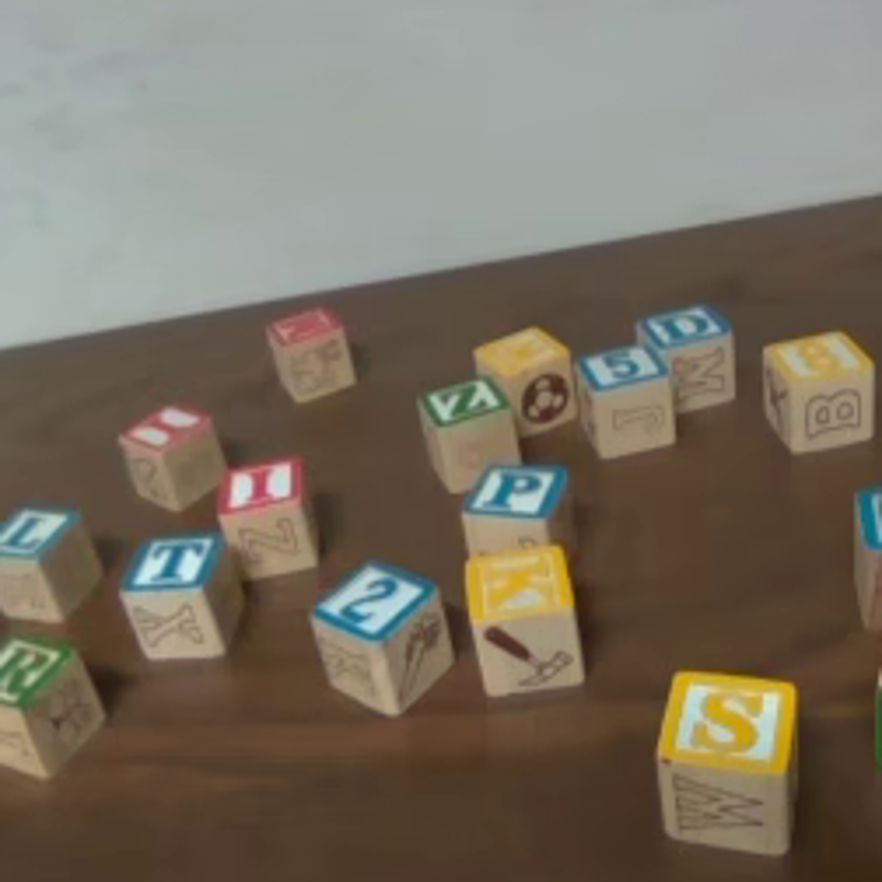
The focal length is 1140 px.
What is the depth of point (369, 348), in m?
0.562
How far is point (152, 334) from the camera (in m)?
0.633
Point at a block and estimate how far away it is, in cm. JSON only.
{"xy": [733, 715], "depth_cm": 27.7}
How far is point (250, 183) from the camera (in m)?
0.604
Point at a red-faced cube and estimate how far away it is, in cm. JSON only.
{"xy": [267, 519], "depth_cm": 40.3}
